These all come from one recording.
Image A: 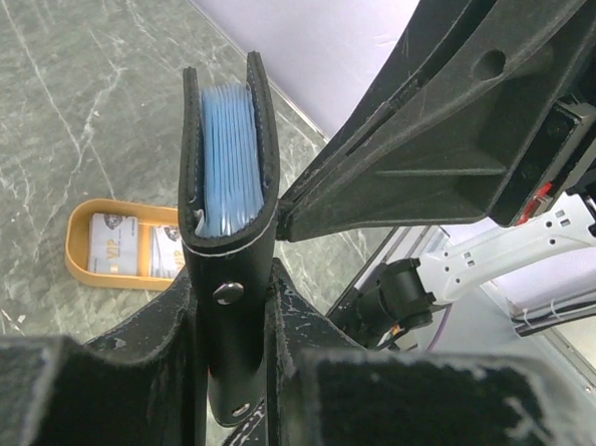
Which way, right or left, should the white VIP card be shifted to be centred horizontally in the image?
Right

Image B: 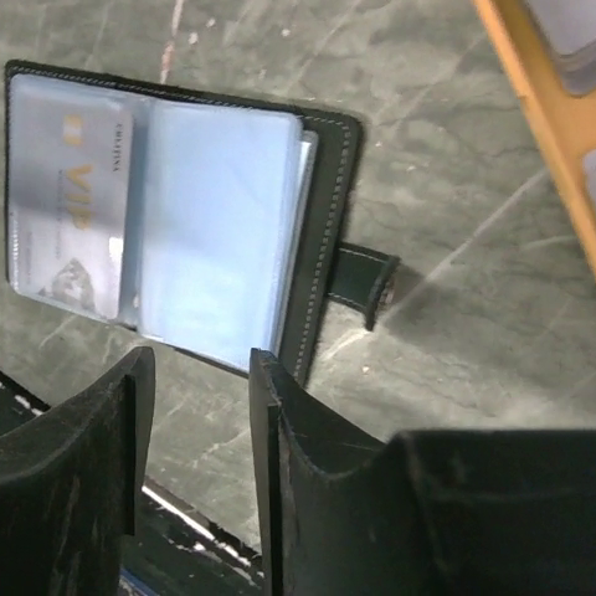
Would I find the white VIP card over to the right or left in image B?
Left

